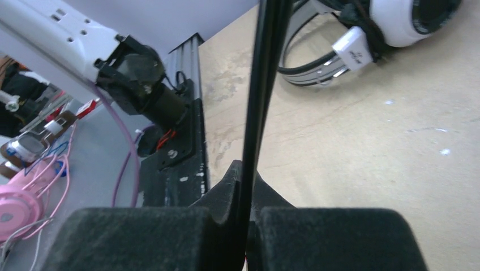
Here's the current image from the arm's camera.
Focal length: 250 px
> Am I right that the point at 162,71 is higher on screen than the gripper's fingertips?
Yes
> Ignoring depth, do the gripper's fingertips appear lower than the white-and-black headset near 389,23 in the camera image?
Yes
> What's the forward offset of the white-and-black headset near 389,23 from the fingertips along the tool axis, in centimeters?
~14.7 cm
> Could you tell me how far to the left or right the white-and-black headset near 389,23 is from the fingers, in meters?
Right: 0.138 m
